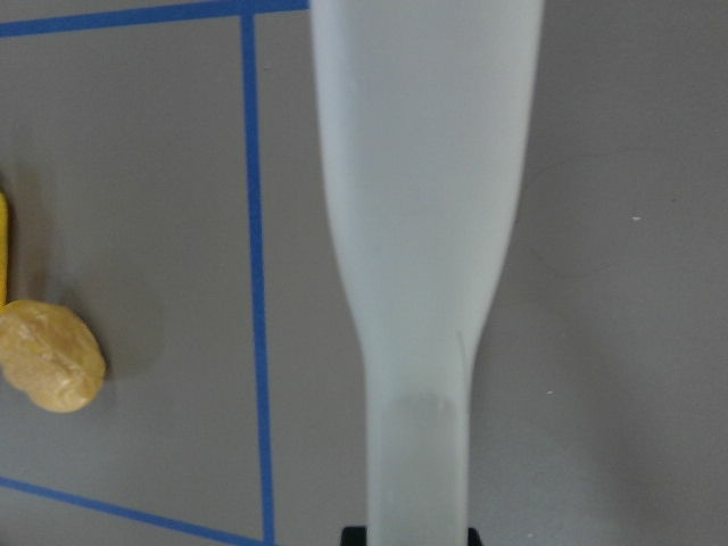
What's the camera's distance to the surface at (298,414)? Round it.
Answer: 38 centimetres.
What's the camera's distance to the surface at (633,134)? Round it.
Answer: 28 centimetres.
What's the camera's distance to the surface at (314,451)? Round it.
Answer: 39 centimetres.
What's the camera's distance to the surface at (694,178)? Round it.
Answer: 28 centimetres.
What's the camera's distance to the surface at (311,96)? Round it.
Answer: 33 centimetres.
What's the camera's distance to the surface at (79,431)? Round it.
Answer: 45 centimetres.
